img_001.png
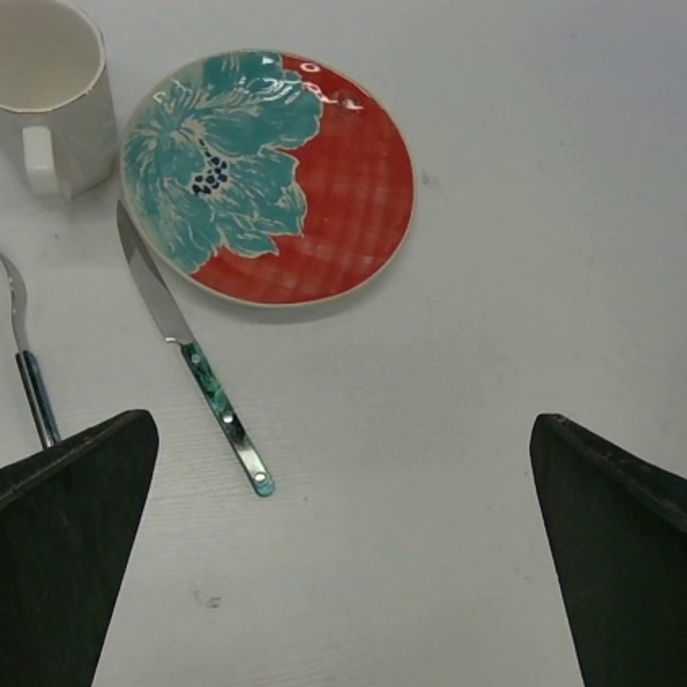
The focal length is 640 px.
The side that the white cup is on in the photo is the left.
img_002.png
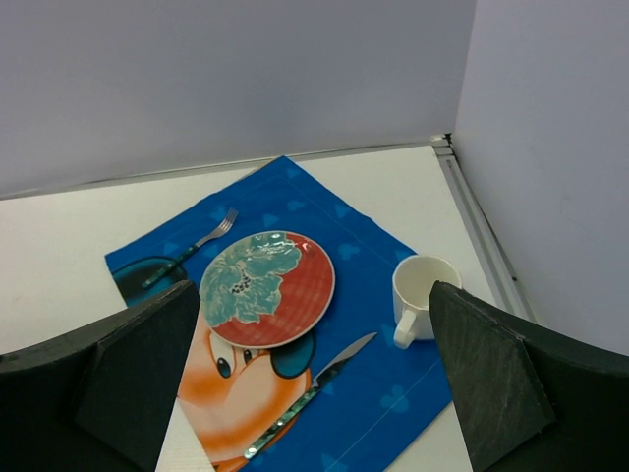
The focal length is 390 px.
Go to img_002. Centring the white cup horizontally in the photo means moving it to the left.
